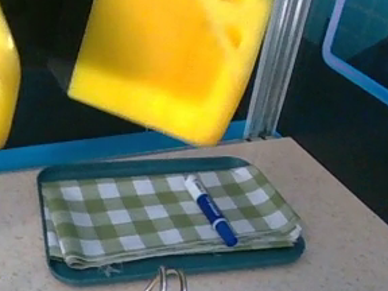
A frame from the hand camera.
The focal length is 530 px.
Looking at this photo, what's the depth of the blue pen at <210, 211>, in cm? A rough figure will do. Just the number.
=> 65
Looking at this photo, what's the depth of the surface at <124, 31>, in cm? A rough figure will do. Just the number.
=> 12
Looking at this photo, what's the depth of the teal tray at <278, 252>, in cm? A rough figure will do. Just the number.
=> 63
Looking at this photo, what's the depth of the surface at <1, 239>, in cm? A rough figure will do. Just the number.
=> 58
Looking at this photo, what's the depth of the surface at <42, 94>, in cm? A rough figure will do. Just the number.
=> 75
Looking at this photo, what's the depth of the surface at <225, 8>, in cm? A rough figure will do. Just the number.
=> 11
